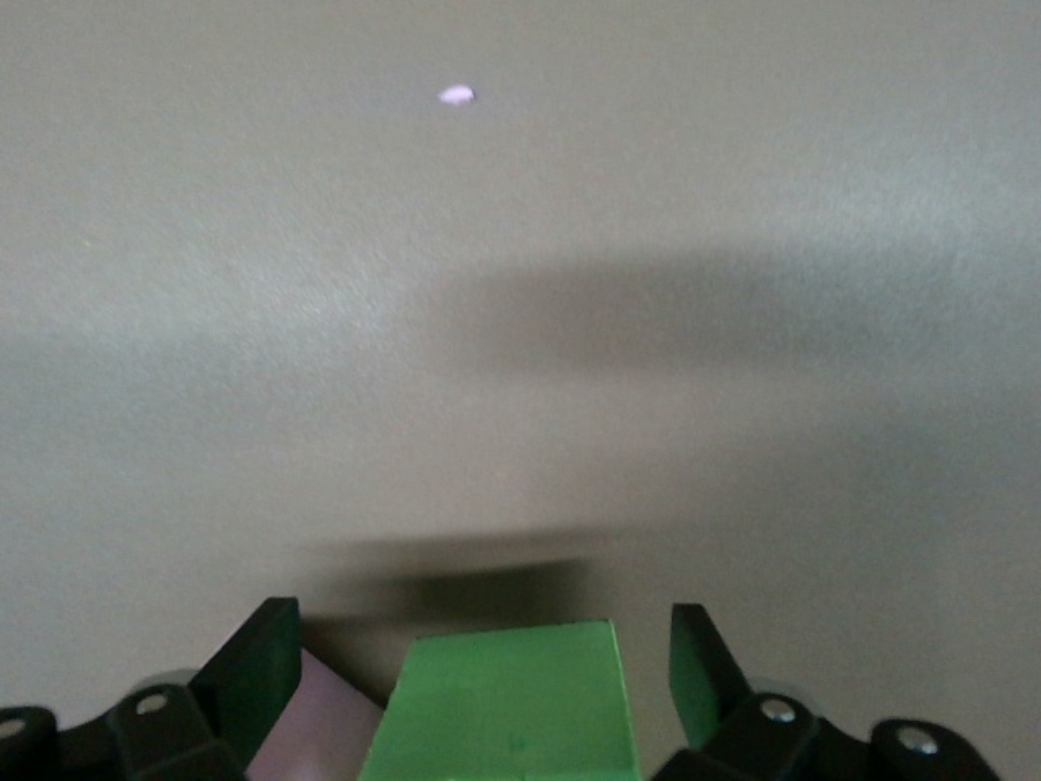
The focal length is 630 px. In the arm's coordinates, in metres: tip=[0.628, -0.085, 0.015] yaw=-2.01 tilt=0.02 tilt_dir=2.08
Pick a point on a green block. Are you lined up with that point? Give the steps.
Green block: pixel (503, 706)
Where the gripper would land: (491, 600)
Error right in the picture ≈ 0.005 m
Error up in the picture ≈ -0.012 m
Picture right, in the arm's axes = (cos(yaw), sin(yaw)) = (cos(-2.01), sin(-2.01)) = (-0.425, -0.905)
Picture up, in the arm's axes = (-sin(yaw), cos(yaw)) = (0.905, -0.425)
Move = error right * picture right + error up * picture up = 0.005 * (-0.425, -0.905) + (-0.012) * (0.905, -0.425) = (-0.013, 0.001) m
Goal = tip + move = (0.628, -0.085) + (-0.013, 0.001) = (0.615, -0.084) m
Distance to move = sqrt((-0.013)^2 + 0.001^2) = 0.013 m
Lined up (within 0.02 m)? 0.013 < 0.02, so yes
